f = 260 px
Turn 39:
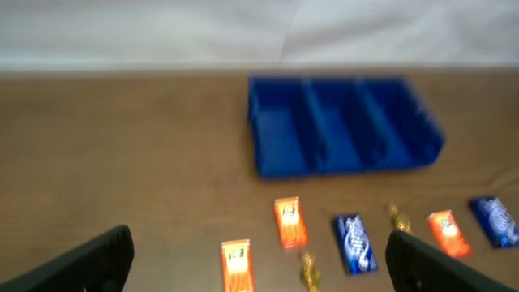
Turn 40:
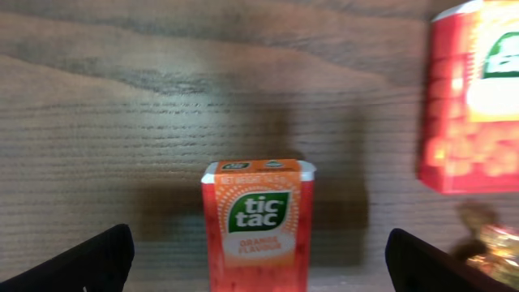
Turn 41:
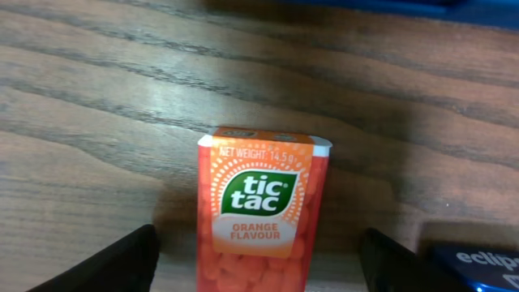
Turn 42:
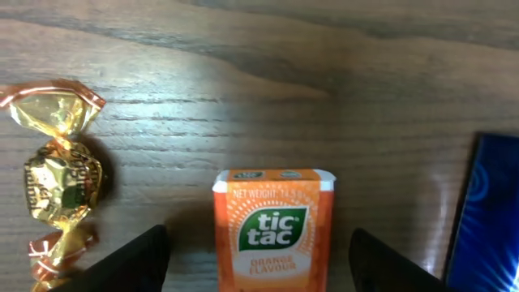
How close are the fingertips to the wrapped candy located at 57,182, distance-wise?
From the fingertips, the distance to the wrapped candy located at 57,182 comes to 69mm.
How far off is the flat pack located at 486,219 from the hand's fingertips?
The distance separating the flat pack located at 486,219 from the fingertips is 83mm.
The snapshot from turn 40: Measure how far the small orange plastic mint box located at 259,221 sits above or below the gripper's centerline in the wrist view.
On the wrist cam picture, the small orange plastic mint box located at 259,221 is away from where the fingers aim, vertically, by 12mm up.
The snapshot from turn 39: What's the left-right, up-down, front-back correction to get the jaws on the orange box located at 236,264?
My fingers reach the orange box located at 236,264 once I move 33mm left, 212mm down and 162mm forward.
